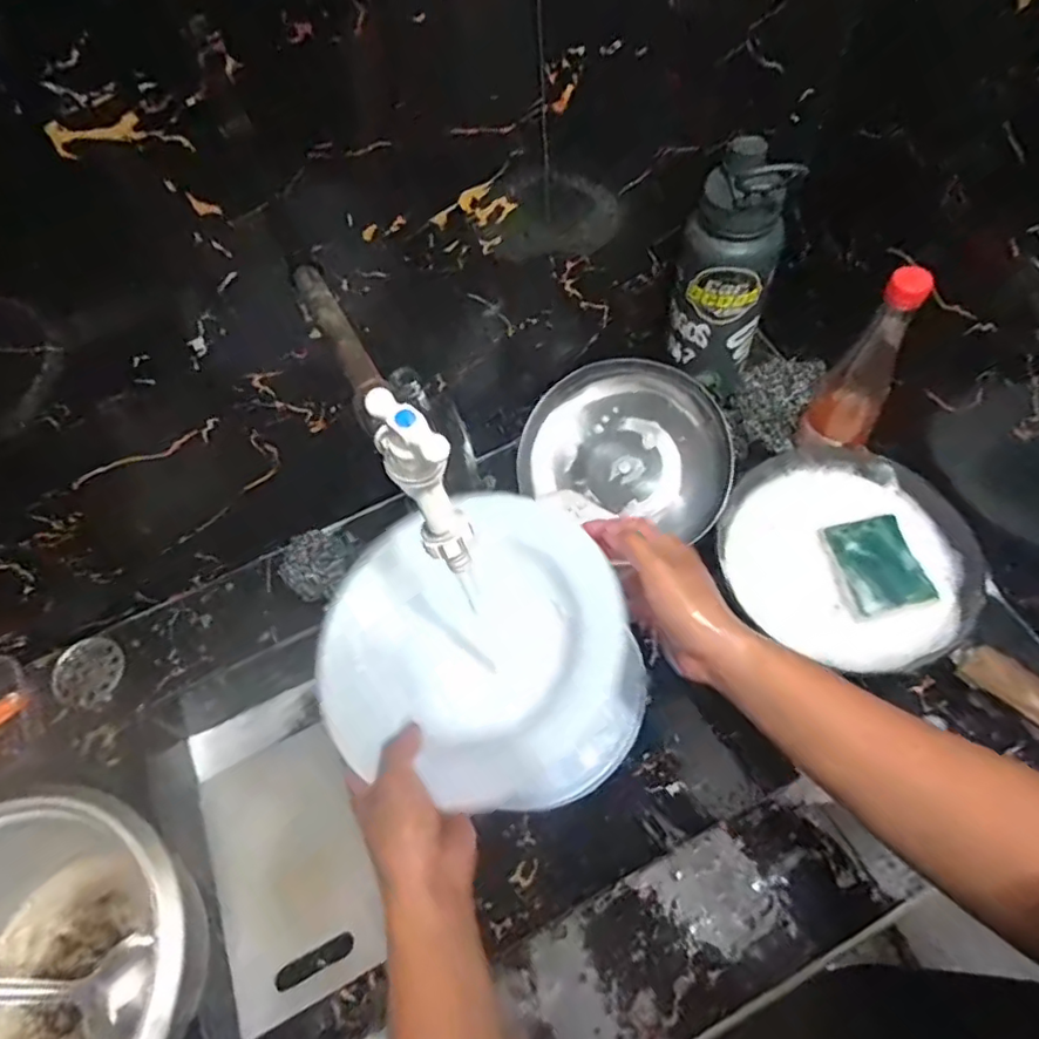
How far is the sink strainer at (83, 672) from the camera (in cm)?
68.9
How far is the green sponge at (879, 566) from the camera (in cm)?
63.9
